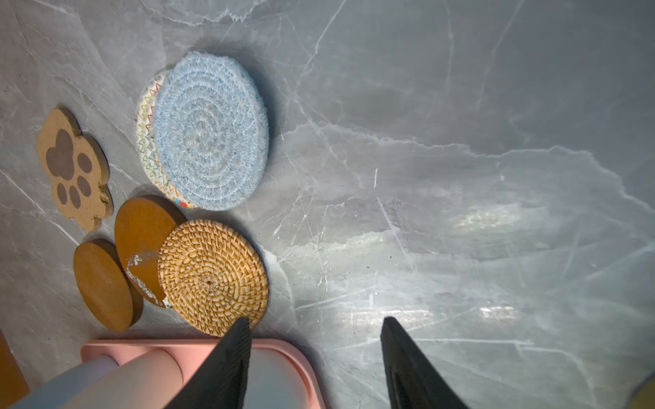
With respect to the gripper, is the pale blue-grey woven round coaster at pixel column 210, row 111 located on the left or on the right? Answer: left
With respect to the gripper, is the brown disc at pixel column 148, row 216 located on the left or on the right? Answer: left
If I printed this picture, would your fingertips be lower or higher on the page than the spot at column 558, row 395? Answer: higher
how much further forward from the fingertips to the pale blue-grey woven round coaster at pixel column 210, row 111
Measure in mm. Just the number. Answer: 114
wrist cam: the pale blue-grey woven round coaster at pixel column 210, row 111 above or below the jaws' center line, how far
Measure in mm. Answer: up: 65
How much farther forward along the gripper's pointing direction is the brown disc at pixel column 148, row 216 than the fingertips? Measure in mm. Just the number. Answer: 126
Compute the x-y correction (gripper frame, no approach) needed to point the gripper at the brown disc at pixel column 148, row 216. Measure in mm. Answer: left: 158 and down: 24
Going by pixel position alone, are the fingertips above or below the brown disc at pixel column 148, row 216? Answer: below
